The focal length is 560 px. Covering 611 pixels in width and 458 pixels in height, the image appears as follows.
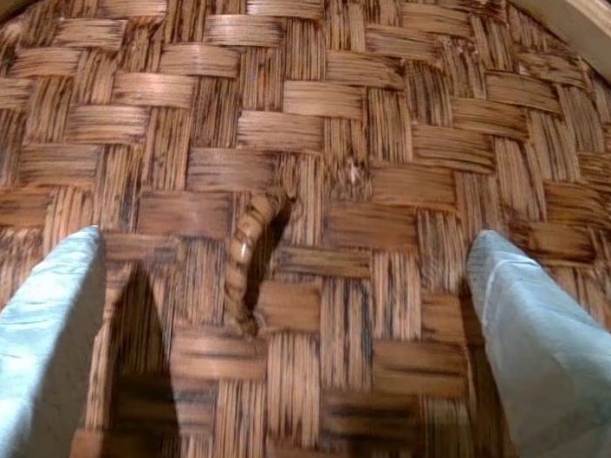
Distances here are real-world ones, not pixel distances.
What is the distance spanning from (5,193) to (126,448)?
8.3 cm

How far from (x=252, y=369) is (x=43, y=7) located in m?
0.140

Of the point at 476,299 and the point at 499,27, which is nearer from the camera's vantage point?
the point at 476,299

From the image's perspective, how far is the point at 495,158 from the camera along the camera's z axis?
0.571 ft

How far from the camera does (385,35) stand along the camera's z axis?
18.7 cm

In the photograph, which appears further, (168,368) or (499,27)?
(499,27)

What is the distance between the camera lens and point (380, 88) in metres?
0.177

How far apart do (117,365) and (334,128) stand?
0.092 meters

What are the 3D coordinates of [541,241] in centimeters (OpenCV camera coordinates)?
(6.6, 0.4, 16.7)

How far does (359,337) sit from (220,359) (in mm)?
37

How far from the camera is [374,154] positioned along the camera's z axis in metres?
0.168

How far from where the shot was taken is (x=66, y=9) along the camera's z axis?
0.182 m

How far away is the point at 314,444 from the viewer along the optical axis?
139 mm

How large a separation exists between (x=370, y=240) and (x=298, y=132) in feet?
0.128

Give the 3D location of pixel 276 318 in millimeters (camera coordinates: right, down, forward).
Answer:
(-8, 24, 148)

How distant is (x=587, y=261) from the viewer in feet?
0.550

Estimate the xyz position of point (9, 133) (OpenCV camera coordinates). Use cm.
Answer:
(-9.1, -3.0, 16.3)

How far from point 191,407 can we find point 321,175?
0.074 m

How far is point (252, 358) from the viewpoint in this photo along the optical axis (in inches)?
5.69

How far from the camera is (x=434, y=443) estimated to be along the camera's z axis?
14.1 cm
